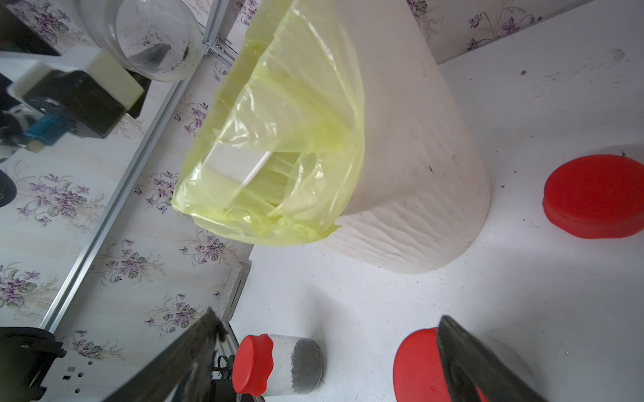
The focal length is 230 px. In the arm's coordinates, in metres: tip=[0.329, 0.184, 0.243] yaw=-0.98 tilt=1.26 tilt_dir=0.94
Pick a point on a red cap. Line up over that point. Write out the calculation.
Red cap: pixel (419, 379)
Spot straight below the gripper: (498, 361)
Offset right in the picture ≈ -0.019 m
Offset up in the picture ≈ -0.015 m
Picture right, in the arm's axes = (cos(yaw), sin(yaw)) = (cos(-0.98), sin(-0.98)) = (0.557, -0.830)
Picture up, in the arm's axes = (-sin(yaw), cos(yaw)) = (0.830, 0.557)
Move = offset right × picture right + offset up × picture up = -0.019 × (0.557, -0.830) + (-0.015) × (0.830, 0.557) = (-0.023, 0.007) m
Target = tip + move = (0.329, 0.184) + (-0.023, 0.007) = (0.306, 0.191) m
Length of the move = √((-0.023)² + 0.007²) = 0.024 m
Lined up before the move (within 0.02 m)? 0.024 ≥ 0.02, so no
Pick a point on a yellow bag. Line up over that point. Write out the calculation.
Yellow bag: pixel (285, 119)
Spot straight below the gripper: (498, 361)
Offset right in the picture ≈ 0.014 m, ignoring height (the point only appears left of the landing spot because of the viewpoint)
Offset up in the picture ≈ 0.080 m
Picture right, in the arm's axes = (cos(yaw), sin(yaw)) = (cos(-0.98), sin(-0.98)) = (0.557, -0.830)
Picture up, in the arm's axes = (-sin(yaw), cos(yaw)) = (0.830, 0.557)
Move = offset right × picture right + offset up × picture up = 0.014 × (0.557, -0.830) + 0.080 × (0.830, 0.557) = (0.074, 0.033) m
Target = tip + move = (0.329, 0.184) + (0.074, 0.033) = (0.403, 0.217) m
Length of the move = √(0.074² + 0.033²) = 0.081 m
Lined up before the move (within 0.02 m)? 0.081 ≥ 0.02, so no
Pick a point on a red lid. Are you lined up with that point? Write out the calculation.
Red lid: pixel (253, 359)
Spot straight below the gripper: (498, 361)
Offset right in the picture ≈ -0.258 m
Offset up in the picture ≈ 0.005 m
Picture right, in the arm's axes = (cos(yaw), sin(yaw)) = (cos(-0.98), sin(-0.98)) = (0.557, -0.830)
Picture up, in the arm's axes = (-sin(yaw), cos(yaw)) = (0.830, 0.557)
Move = offset right × picture right + offset up × picture up = -0.258 × (0.557, -0.830) + 0.005 × (0.830, 0.557) = (-0.140, 0.217) m
Target = tip + move = (0.329, 0.184) + (-0.140, 0.217) = (0.189, 0.401) m
Length of the move = √((-0.140)² + 0.217²) = 0.258 m
Lined up (within 0.02 m)? 0.258 ≥ 0.02, so no
